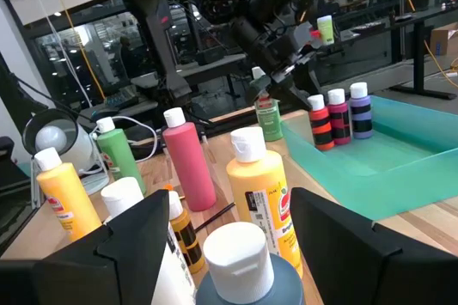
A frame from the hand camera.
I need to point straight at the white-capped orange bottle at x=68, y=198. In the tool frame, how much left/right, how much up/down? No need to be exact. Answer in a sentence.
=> The sideways and vertical offset from the gripper's axis to the white-capped orange bottle at x=68, y=198 is 8 inches to the left and 6 inches down.
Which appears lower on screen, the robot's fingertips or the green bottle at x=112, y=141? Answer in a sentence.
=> In the picture, the robot's fingertips appear lower than the green bottle at x=112, y=141.
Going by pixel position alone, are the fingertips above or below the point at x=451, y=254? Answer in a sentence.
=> The fingertips appear above the point at x=451, y=254 in the photo.
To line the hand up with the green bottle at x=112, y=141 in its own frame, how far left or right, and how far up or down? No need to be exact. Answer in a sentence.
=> The alignment correction needed for the green bottle at x=112, y=141 in the tool frame is 7 inches to the left and 4 inches down.
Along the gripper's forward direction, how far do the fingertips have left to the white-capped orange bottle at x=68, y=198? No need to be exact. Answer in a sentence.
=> Along the tool axis, the white-capped orange bottle at x=68, y=198 sits beyond the tool tip by 9 inches.
